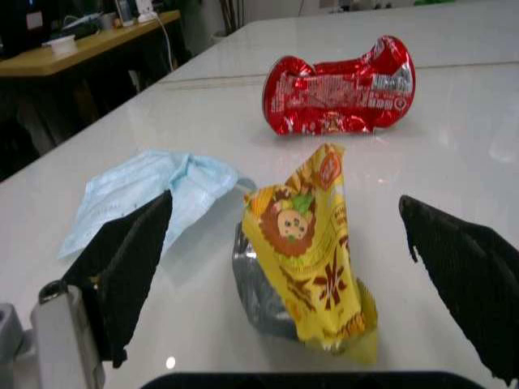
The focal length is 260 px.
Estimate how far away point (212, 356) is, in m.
0.128
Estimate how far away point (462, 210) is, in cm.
16.5
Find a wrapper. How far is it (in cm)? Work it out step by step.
Location: (362, 93)
Edge pixels: (262, 108), (415, 75)
Size in pixels = sqrt((415 - 262)^2 + (108 - 75)^2) = 157 px
Real size ≈ 12.8 cm
Depth = focal length * real size / size in pixels = 260 * 12.8 / 157 = 21.2 cm
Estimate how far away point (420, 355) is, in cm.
11.5
